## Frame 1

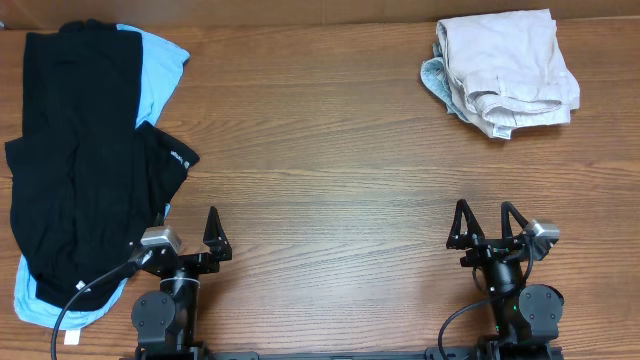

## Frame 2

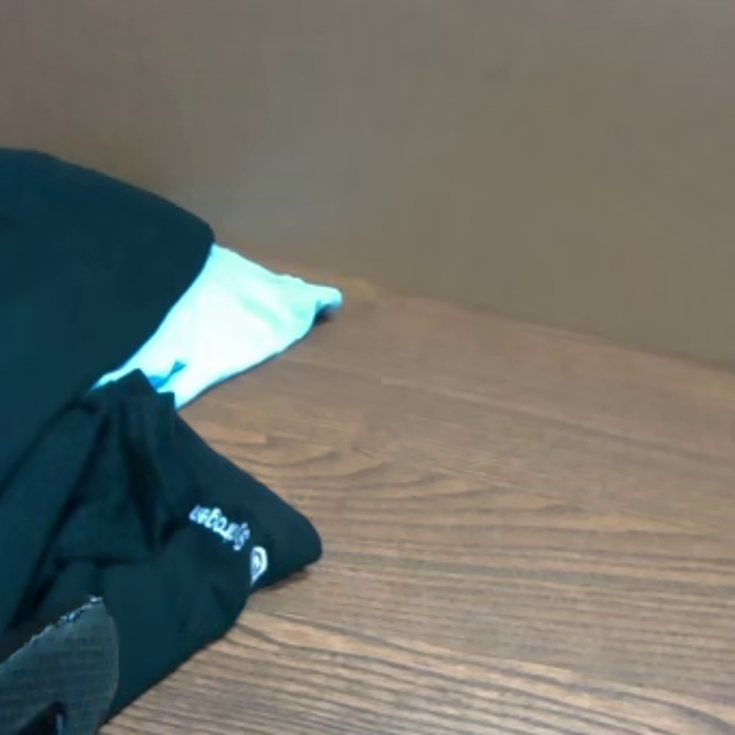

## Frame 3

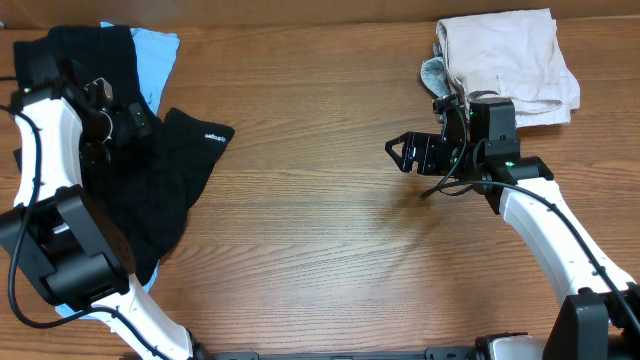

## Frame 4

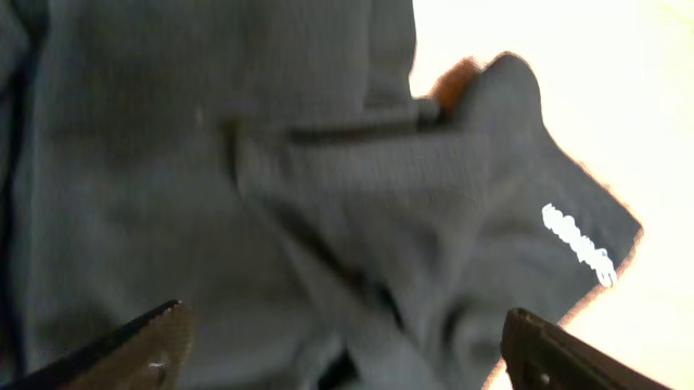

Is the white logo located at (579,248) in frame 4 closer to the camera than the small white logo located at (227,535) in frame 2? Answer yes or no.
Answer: Yes
